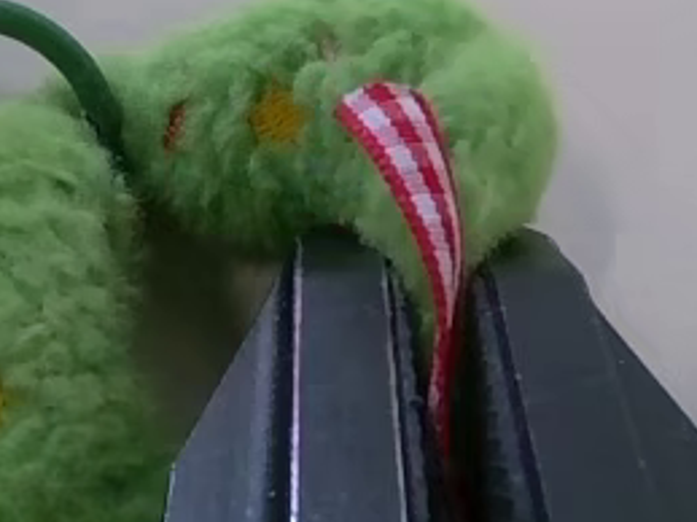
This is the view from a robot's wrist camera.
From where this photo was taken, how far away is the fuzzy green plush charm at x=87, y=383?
around 8.0 centimeters
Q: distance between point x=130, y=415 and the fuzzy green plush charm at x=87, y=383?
around 0.4 centimeters
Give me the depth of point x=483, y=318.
around 7.6 centimeters
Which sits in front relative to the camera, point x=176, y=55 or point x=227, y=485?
point x=227, y=485
